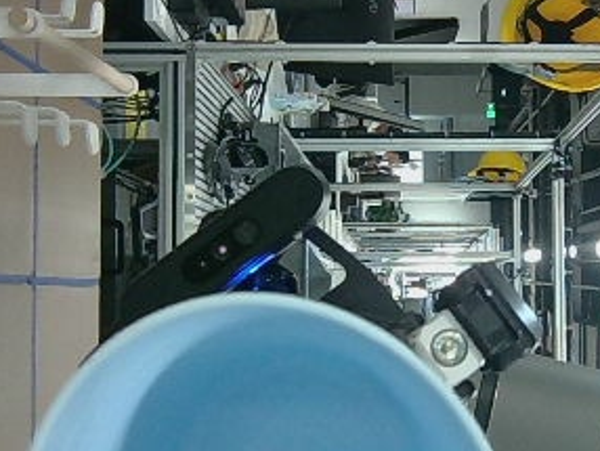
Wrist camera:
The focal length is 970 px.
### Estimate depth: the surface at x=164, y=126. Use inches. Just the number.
74

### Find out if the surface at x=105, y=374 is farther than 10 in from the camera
No.

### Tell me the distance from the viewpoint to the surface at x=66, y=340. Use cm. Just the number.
123

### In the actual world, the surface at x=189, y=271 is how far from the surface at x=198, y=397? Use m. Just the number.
0.15

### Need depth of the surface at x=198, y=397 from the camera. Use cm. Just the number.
20

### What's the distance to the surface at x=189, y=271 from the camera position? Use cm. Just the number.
34

